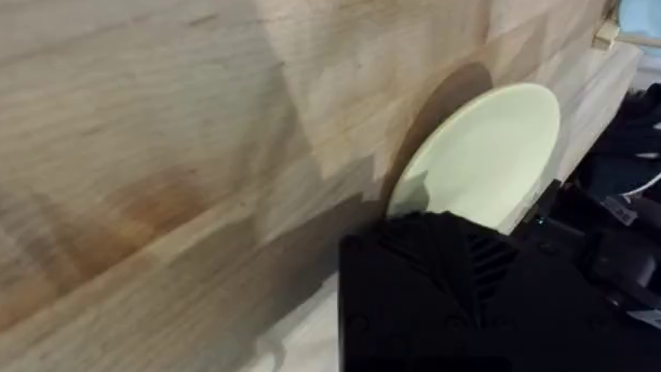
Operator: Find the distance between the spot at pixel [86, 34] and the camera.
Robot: around 7.2 centimeters
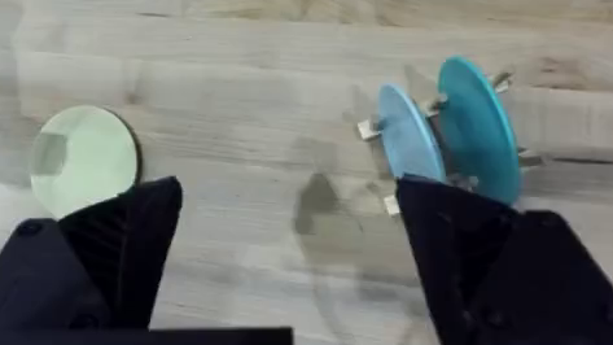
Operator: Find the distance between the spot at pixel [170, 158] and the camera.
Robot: around 44.8 centimeters
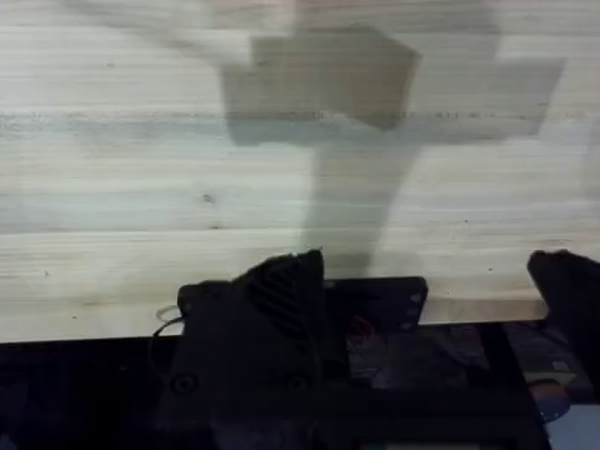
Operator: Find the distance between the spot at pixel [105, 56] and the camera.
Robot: around 23.6 centimeters
